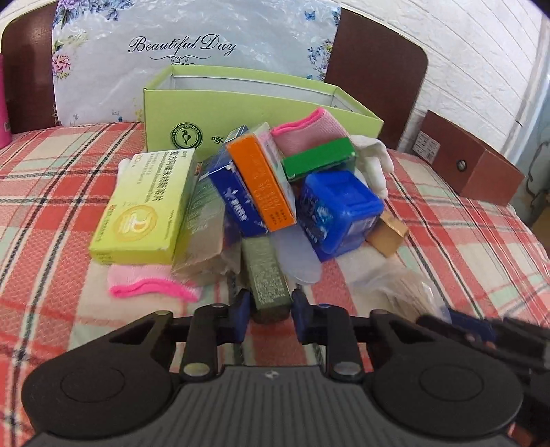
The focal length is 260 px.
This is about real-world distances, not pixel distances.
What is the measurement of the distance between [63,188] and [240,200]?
20.7 cm

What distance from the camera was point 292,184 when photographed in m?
0.207

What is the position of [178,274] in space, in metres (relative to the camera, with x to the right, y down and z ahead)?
(-0.056, 0.025, 0.146)

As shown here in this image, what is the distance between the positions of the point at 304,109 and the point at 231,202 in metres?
0.155

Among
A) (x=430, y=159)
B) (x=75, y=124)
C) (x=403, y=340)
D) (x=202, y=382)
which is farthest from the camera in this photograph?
(x=430, y=159)

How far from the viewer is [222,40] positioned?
11.81 inches

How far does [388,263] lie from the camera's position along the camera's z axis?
0.744 feet

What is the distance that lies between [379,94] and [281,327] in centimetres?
44.2

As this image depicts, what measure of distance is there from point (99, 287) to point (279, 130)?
0.640 ft

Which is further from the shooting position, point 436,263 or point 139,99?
point 139,99

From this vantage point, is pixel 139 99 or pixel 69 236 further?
pixel 139 99

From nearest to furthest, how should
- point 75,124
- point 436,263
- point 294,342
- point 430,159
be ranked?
point 294,342, point 436,263, point 75,124, point 430,159

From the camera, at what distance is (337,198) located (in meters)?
0.184

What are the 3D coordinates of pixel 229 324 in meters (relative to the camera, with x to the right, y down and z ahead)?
(-0.017, 0.036, 0.096)

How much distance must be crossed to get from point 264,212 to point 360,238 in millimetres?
96

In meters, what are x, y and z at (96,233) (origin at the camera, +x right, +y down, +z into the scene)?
(-0.126, 0.001, 0.154)

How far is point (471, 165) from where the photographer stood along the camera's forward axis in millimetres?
345

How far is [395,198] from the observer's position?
320mm

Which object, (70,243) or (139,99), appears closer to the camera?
(70,243)

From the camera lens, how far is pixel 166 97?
0.213m

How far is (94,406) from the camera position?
37 mm

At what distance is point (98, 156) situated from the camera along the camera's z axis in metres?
0.251

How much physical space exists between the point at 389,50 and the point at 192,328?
500 millimetres
